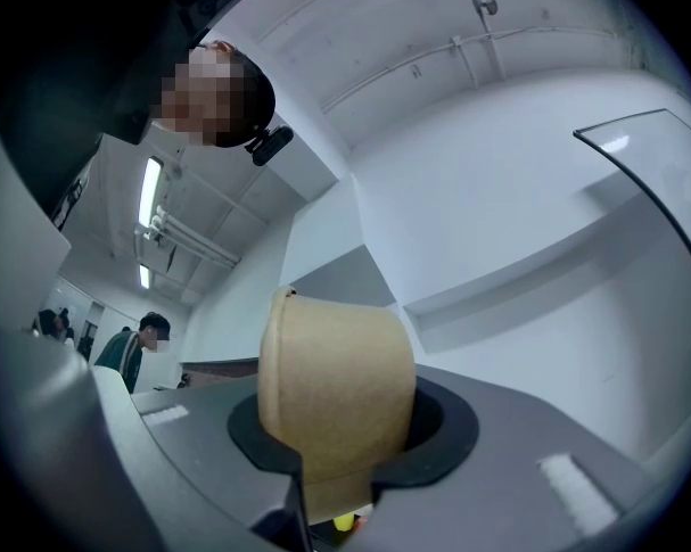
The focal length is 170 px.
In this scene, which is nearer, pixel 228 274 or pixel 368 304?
pixel 368 304

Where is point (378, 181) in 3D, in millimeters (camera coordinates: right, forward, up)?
(188, 905, 546)

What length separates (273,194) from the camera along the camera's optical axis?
1.799 metres

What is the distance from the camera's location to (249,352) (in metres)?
1.024

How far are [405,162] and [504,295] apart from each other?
849mm

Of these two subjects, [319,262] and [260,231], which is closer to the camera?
[319,262]

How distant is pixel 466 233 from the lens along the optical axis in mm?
480

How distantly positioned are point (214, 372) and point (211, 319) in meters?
0.750

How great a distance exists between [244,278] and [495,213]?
81.19 inches

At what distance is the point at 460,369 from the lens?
44.5 cm

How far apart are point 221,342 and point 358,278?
1715 mm

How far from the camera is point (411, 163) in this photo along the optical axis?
0.813 m

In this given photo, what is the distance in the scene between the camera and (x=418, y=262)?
54.9 cm

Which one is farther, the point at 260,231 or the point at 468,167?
the point at 260,231

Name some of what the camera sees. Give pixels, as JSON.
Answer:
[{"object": "container", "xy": [339, 387]}]

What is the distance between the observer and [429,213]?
23.79 inches

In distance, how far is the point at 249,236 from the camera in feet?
7.321

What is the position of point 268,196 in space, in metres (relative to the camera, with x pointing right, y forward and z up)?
(-0.906, 1.808, 0.928)
